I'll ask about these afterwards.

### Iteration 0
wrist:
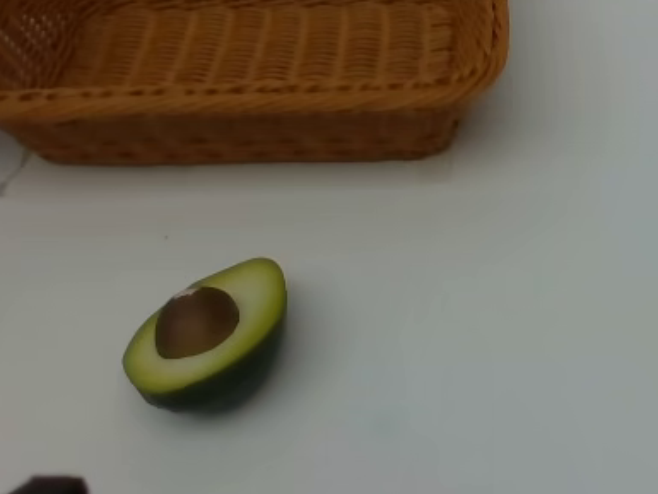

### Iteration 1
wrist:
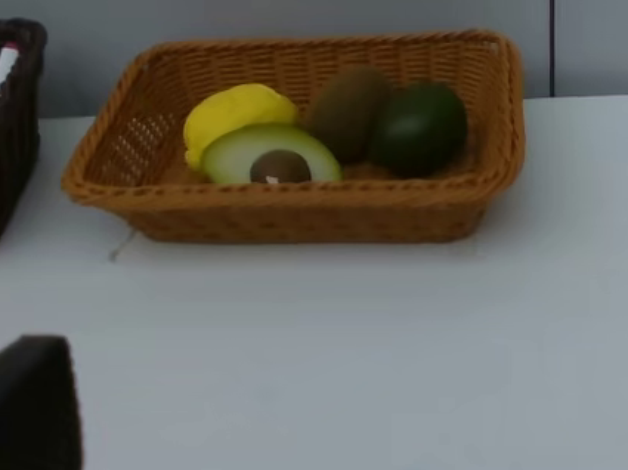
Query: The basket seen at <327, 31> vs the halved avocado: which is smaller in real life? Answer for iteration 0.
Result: The halved avocado.
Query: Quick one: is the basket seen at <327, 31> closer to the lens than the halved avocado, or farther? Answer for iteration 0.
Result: Farther.
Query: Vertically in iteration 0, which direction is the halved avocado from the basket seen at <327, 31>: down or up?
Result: Down.
